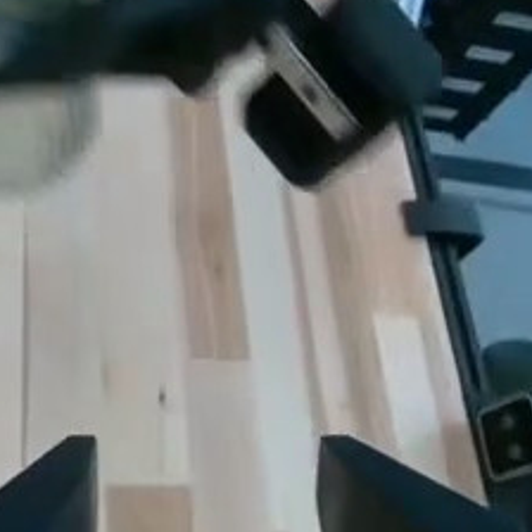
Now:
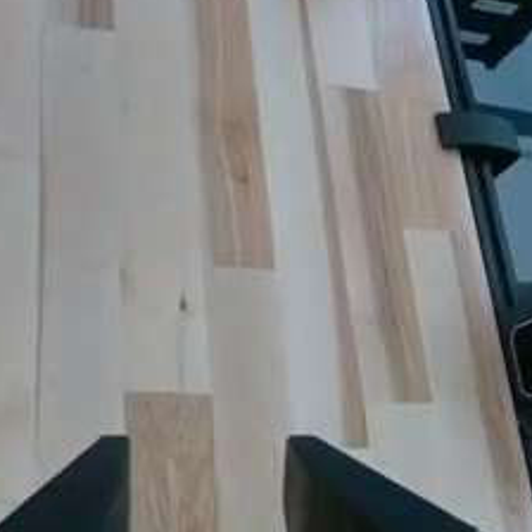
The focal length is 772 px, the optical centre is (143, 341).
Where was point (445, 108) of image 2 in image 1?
[411, 196]
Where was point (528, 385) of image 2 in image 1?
[495, 465]
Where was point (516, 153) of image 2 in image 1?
[480, 236]
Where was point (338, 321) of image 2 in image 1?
[311, 408]
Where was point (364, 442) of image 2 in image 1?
hidden
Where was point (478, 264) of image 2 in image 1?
[446, 347]
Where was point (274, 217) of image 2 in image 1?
[248, 308]
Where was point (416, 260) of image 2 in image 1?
[386, 345]
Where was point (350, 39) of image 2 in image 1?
hidden
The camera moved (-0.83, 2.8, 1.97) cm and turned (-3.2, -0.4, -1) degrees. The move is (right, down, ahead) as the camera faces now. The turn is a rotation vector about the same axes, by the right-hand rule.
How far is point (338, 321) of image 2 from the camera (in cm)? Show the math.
Match in image 1: (311, 408)
Lens distortion: small
With the camera's turn undone = (311, 408) rotated by (3.2, 0.4, 1) degrees = (315, 368)
Shift in y = 368 - 321 = 47 px
Pixels from centre = 368 - 341 = 27 px
Depth = (focal length * move down - pixels from centre * move ahead) / shift = (772 * 2.8 - 27 * 1.97) / 47 = (2161.6 - 53.19) / 47 = 2108.41 / 47 = 44.9 cm
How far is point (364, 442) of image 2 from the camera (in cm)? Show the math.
Match in image 1: hidden, so can't triangulate
Depth: about 41.7 cm
